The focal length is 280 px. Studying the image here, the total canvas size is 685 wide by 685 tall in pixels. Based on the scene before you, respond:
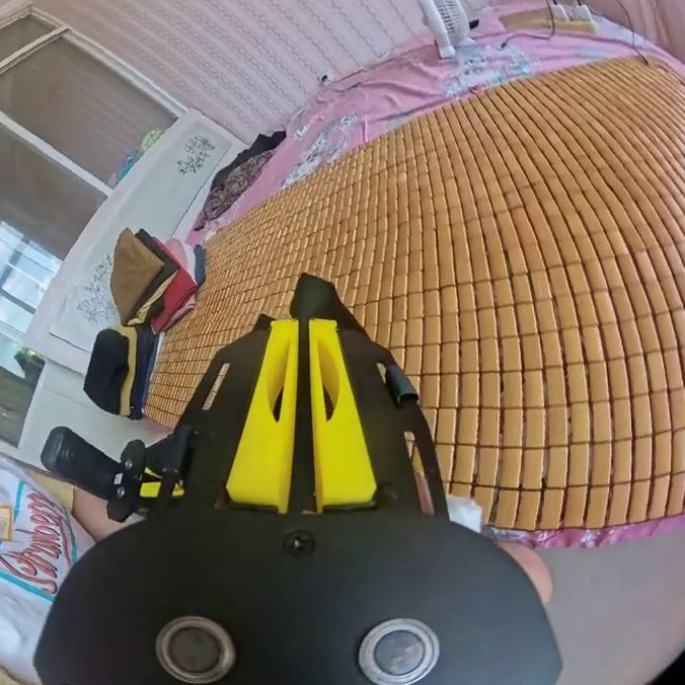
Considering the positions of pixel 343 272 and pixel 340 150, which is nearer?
pixel 343 272

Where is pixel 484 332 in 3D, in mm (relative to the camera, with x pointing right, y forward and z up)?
(182, 342, 10)

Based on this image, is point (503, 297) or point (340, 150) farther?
point (340, 150)

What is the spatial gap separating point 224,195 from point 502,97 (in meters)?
1.40

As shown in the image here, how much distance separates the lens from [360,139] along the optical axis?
77.4 centimetres

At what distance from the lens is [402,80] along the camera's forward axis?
798mm

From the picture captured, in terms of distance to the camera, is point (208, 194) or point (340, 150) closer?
point (340, 150)

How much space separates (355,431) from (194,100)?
2.63 m

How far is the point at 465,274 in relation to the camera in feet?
1.28

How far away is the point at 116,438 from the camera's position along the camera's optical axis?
48.17 inches

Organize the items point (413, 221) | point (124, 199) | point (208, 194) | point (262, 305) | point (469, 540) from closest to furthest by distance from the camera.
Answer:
1. point (469, 540)
2. point (413, 221)
3. point (262, 305)
4. point (124, 199)
5. point (208, 194)

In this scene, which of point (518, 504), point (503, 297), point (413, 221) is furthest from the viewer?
point (413, 221)

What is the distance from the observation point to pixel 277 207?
91.3cm

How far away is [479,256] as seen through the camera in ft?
1.26

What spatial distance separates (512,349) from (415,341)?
0.430ft

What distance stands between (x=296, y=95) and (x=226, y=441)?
2292mm

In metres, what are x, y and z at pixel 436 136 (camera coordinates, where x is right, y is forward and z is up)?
(0.243, 0.558, 0.484)

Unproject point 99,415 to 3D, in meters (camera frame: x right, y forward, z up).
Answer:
(-1.306, 1.164, -0.438)

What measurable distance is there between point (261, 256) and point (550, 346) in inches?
29.59

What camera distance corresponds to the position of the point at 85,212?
1127 millimetres

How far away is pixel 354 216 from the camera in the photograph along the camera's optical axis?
61.5 centimetres

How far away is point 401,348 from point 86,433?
1.70 m

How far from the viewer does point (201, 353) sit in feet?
2.51
